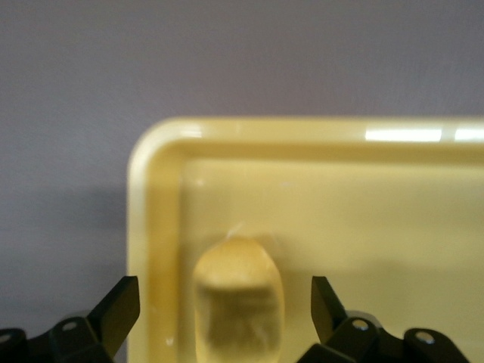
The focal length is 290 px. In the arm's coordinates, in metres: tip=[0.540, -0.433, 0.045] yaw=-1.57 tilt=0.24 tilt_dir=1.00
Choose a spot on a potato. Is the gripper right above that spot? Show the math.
Potato: at (237, 299)
Spot straight below the gripper: (233, 285)
Error right in the picture ≈ 0.001 m
Error up in the picture ≈ -0.010 m
Picture right, in the arm's axes = (cos(yaw), sin(yaw)) = (cos(-1.57), sin(-1.57)) = (0.001, -1.000)
Picture up, in the arm's axes = (-sin(yaw), cos(yaw)) = (1.000, 0.001)
Move = error right × picture right + error up × picture up = 0.001 × (0.001, -1.000) + (-0.010) × (1.000, 0.001) = (-0.010, -0.001) m
Goal = tip + move = (0.540, -0.433) + (-0.010, -0.001) = (0.530, -0.434) m
Length of the move = √((-0.010)² + (-0.001)²) = 0.010 m
Lined up (within 0.02 m)? 0.010 < 0.02, so yes
